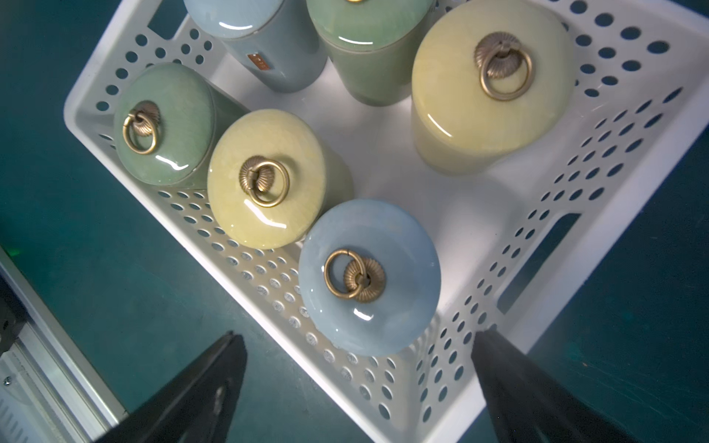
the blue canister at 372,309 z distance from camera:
13.0 cm
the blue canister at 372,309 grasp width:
7.7 cm
